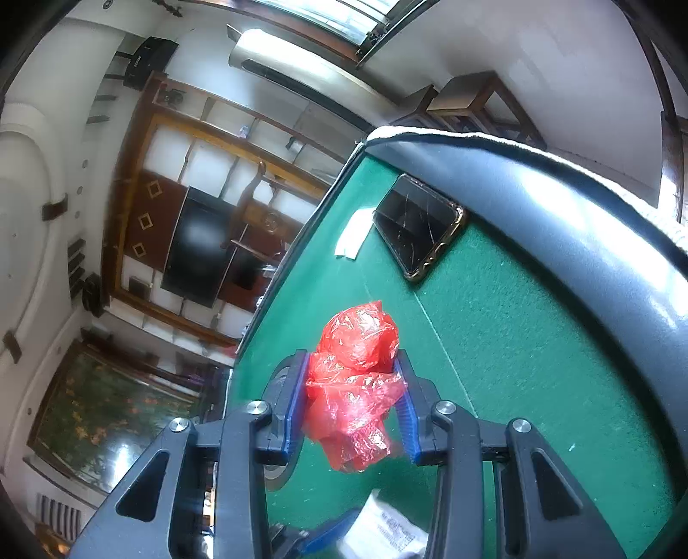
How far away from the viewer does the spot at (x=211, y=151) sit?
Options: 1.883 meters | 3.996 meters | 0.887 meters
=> 1.883 meters
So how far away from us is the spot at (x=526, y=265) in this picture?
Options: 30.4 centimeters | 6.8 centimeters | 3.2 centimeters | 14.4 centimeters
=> 14.4 centimeters
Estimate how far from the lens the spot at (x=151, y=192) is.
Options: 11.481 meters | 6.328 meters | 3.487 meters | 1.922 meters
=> 1.922 meters
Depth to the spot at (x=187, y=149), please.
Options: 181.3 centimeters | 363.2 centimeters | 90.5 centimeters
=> 181.3 centimeters
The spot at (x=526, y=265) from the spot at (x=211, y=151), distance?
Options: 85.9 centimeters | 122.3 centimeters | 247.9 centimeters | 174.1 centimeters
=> 247.9 centimeters
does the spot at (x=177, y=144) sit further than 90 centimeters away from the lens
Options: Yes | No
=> Yes
